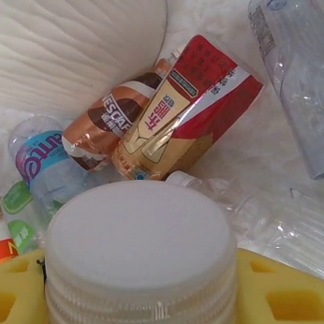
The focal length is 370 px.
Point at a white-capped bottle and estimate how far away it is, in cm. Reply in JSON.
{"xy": [141, 263], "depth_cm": 6.6}
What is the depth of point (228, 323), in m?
0.066
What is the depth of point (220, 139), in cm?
34.6
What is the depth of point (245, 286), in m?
0.072
